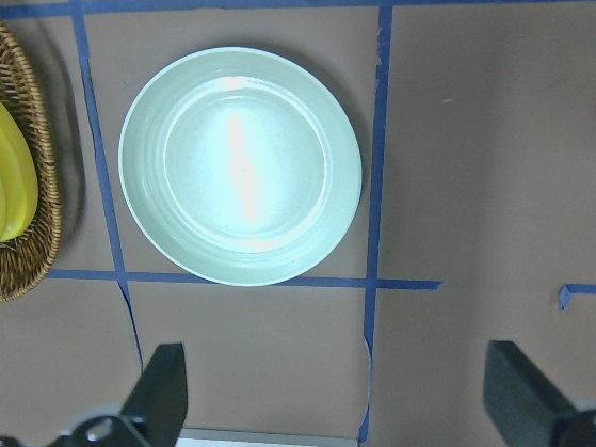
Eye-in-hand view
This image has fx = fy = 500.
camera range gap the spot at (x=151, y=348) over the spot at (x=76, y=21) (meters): 0.114
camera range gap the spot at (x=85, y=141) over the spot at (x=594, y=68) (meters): 0.058
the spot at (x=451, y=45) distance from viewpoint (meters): 0.372
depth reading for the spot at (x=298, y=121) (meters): 0.394
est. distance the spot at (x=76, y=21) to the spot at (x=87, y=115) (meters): 0.073
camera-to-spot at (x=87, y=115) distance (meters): 0.419
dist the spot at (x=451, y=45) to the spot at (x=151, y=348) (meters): 0.392
